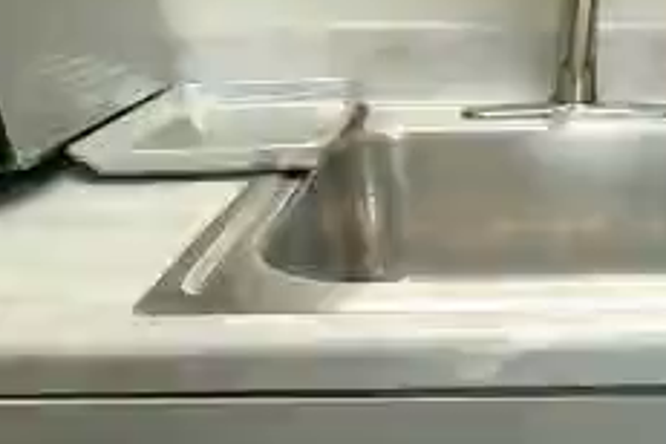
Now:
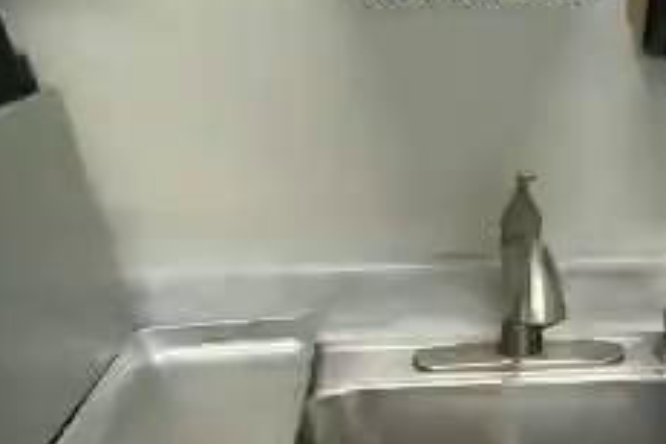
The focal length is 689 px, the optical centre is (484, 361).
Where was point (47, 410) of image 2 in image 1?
[90, 103]
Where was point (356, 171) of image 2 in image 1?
out of view
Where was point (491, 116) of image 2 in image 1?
out of view
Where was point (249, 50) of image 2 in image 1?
out of view
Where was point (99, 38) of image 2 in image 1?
out of view
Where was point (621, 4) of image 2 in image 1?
out of view
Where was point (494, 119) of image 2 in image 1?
out of view
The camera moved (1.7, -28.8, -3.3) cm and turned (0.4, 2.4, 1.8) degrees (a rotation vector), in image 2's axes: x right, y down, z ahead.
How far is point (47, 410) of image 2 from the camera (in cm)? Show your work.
Match in image 1: (90, 103)
Lens distortion: small
Without the rotation = (90, 103) rotated by (-0.4, -2.4, -1.8) degrees = (44, 115)
Parallax in y = 115 - 410 = -295 px
Pixels from centre = 115 - 361 = -246 px
Depth = (focal length · move down - pixels from centre · move ahead) / parallax = (689 · (-28.8) - (-246) · (-3.3)) / (-295) = (-19843.2 - 811.8) / (-295) = -20655 / (-295) = 70.0 cm
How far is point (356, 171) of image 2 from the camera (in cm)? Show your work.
Match in image 1: out of view, so can't triangulate
Depth ≈ 82.7 cm
